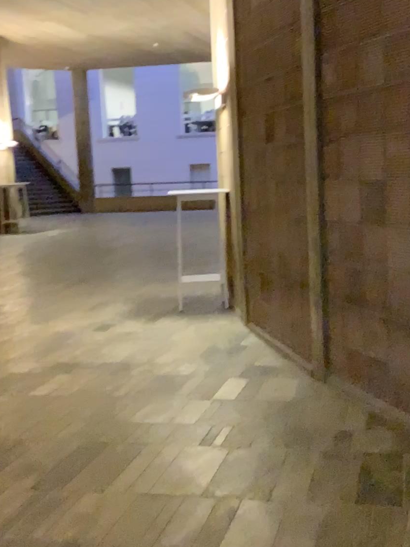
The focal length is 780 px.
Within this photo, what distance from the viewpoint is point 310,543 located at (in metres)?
2.92

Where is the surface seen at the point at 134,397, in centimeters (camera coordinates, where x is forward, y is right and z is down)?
(483, -43, 76)

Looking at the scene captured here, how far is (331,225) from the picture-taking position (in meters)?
4.89

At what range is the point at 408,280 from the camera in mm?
4050

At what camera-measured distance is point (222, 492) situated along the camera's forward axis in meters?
3.42

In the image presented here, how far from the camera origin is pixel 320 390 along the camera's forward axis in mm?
4820

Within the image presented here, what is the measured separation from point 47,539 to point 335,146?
282 cm

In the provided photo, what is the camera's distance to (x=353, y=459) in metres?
3.70

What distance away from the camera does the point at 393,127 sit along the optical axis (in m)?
4.05

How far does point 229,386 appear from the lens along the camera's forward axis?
4970mm

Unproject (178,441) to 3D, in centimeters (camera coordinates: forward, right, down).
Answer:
(407, -13, 87)

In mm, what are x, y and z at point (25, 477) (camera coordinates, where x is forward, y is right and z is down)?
(3722, -836, 954)

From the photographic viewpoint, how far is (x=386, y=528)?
299 cm
